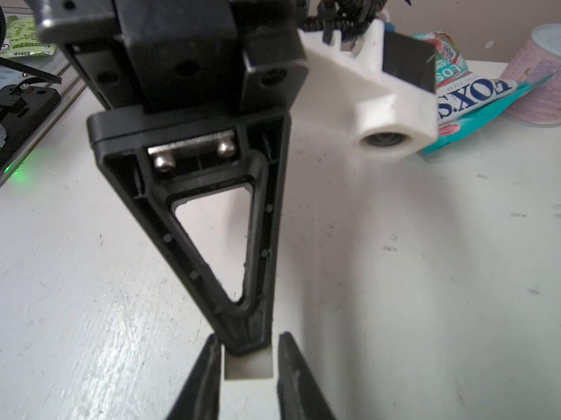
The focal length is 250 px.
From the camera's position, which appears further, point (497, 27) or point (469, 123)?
point (497, 27)

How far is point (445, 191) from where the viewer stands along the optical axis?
24.2cm

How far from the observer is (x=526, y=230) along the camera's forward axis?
8.93 inches

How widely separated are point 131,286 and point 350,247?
0.537ft

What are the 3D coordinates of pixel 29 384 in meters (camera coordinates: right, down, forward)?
(-0.149, 0.097, 0.135)

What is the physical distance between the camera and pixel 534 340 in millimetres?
183

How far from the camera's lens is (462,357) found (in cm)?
17.3

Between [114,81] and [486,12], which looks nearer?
[114,81]

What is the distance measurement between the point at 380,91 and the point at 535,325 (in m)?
0.18

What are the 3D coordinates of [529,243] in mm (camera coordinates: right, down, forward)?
(188, 24, 221)

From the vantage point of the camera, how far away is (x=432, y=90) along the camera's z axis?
118 mm

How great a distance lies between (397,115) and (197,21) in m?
0.08

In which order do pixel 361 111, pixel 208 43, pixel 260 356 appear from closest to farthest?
pixel 208 43, pixel 260 356, pixel 361 111

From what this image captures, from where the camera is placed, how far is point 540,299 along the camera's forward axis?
0.650 ft

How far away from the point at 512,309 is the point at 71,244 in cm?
31.9

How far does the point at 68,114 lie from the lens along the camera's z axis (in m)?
0.26

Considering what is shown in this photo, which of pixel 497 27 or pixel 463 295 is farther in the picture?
pixel 497 27

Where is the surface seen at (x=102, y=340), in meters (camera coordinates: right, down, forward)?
(-0.114, 0.078, 0.151)

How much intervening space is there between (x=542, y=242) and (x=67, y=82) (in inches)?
19.84

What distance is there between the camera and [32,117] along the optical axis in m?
0.23

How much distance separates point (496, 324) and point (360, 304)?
0.09m

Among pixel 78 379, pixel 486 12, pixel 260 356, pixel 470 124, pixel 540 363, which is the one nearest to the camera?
pixel 260 356

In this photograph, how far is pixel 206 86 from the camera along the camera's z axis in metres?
0.07
